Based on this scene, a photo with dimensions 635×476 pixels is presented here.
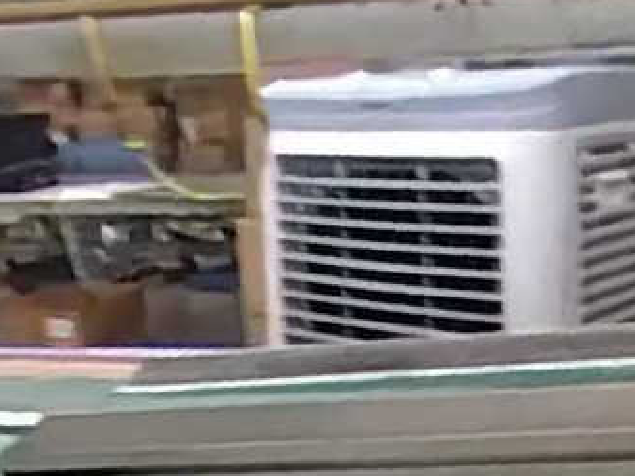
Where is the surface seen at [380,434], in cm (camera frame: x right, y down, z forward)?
(4.7, 14.5, 88.7)

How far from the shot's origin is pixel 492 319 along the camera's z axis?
1.665 metres

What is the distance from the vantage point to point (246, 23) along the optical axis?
75.3cm

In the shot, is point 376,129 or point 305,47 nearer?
point 305,47

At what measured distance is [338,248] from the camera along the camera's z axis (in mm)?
1806

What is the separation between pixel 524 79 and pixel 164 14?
2.468 feet

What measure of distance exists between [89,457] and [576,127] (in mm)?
839

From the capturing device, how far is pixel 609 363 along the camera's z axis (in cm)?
102.1

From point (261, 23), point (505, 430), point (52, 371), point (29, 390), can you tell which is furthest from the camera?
point (52, 371)

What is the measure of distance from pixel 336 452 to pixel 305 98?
0.929 m

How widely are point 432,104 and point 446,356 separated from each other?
580mm

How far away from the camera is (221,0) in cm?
79.6

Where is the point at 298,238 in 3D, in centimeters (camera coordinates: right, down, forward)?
(-2.9, 0.1, 182.1)

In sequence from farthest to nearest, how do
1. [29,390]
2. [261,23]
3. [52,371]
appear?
[52,371] → [29,390] → [261,23]

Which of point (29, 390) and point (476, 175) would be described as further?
point (476, 175)

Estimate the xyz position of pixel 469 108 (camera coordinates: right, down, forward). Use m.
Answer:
(0.200, -0.171, 1.549)

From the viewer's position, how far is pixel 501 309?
5.371ft

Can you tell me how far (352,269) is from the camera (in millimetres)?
1814

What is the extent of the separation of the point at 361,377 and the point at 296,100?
744 millimetres

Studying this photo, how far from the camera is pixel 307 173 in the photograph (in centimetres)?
182.1

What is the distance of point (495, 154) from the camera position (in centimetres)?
154.7

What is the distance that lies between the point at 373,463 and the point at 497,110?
0.723 m
